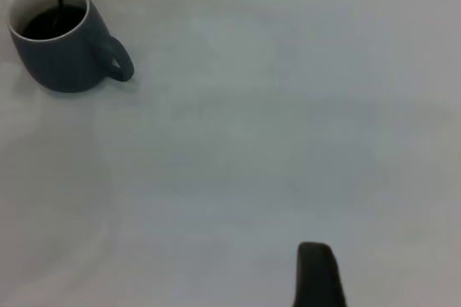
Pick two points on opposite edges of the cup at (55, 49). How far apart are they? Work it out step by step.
Real span ~ 9.1 cm
Opposite edges: (28, 69), (101, 18)
Span in pixels = sqrt((101 - 28)**2 + (69 - 18)**2) = 89 px
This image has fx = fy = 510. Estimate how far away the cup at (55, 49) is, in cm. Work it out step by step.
Depth = focal length * real span / span in pixels = 510 * 9.1 / 89 = 52.1 cm
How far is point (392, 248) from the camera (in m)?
0.48
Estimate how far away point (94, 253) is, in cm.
47.5
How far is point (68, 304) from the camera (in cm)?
45.4
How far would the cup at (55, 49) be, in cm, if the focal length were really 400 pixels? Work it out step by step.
Depth = focal length * real span / span in pixels = 400 * 9.1 / 89 = 40.9 cm
